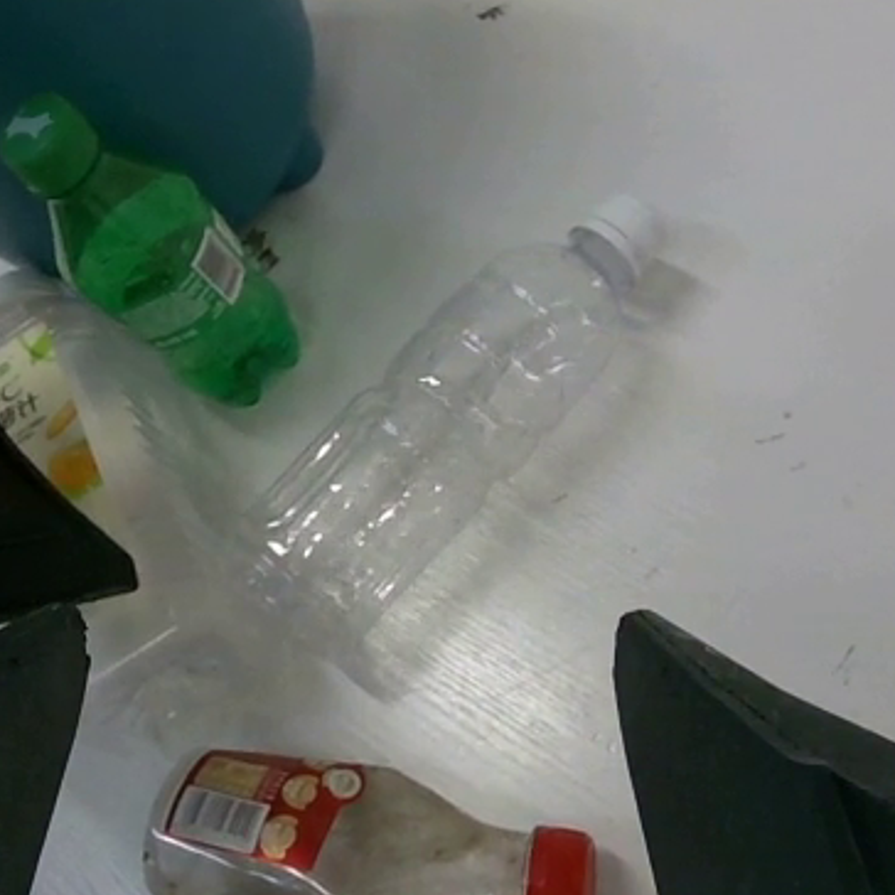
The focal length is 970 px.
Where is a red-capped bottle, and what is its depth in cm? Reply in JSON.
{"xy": [362, 859], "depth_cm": 30.8}
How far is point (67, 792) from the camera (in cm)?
40.6
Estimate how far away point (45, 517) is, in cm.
30.1
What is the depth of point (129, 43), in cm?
35.7
